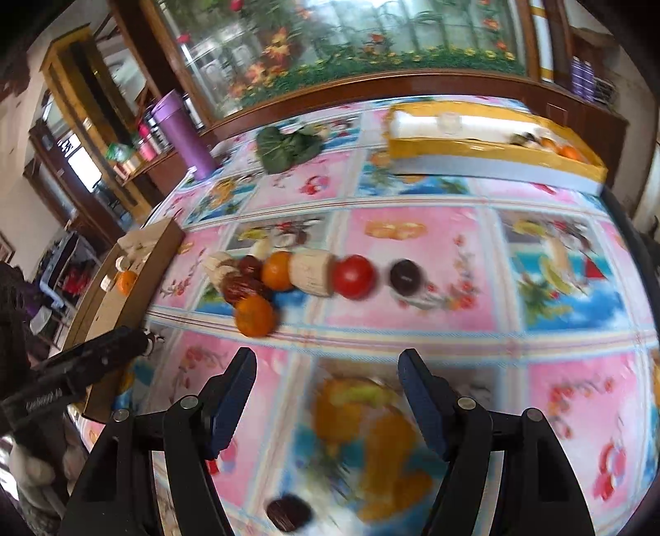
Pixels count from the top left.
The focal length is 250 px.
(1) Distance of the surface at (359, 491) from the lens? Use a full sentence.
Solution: The surface at (359, 491) has a depth from the camera of 0.108 metres.
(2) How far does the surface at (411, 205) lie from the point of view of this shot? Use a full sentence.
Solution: The distance from the camera to the surface at (411, 205) is 0.230 metres.
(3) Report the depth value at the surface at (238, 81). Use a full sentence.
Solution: The camera's distance to the surface at (238, 81) comes out to 0.989 metres.
